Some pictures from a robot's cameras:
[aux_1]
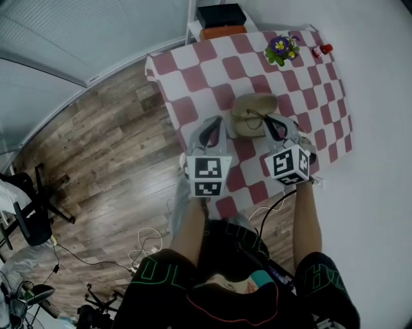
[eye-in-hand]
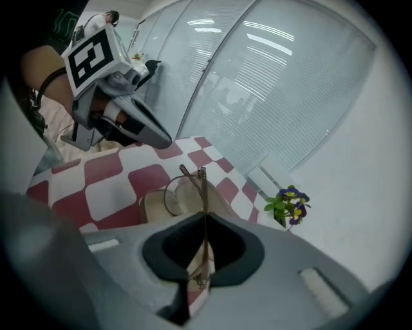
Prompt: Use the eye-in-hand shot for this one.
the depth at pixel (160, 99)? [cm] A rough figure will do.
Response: 117 cm

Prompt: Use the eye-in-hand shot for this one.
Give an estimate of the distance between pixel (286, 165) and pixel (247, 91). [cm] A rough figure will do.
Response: 61 cm

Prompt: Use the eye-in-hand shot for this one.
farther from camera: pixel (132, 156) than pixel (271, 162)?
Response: no

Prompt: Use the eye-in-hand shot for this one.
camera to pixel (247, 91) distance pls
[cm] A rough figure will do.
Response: 58 cm

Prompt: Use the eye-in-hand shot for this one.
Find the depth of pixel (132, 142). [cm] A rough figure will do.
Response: 14 cm

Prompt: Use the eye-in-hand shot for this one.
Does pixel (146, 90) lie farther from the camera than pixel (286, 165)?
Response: yes

